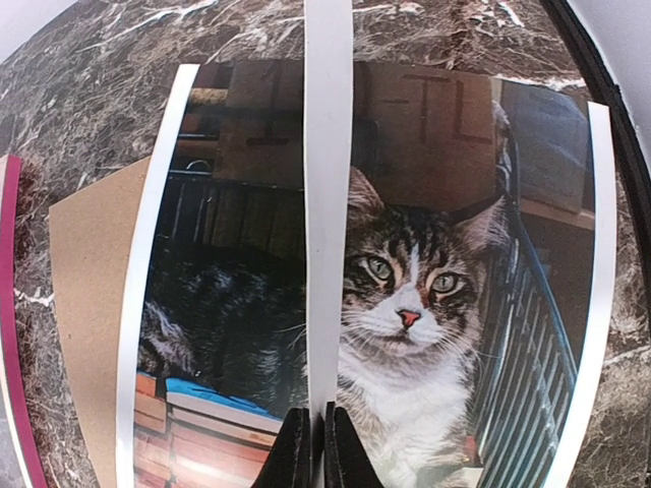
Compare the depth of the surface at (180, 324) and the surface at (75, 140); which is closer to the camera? surface at (180, 324)
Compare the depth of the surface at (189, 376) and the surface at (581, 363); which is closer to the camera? surface at (581, 363)
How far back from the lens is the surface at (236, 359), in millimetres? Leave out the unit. 188
